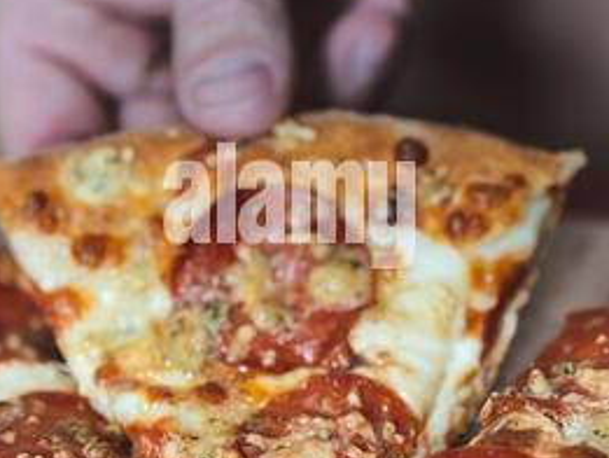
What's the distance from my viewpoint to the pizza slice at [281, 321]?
18.0 inches

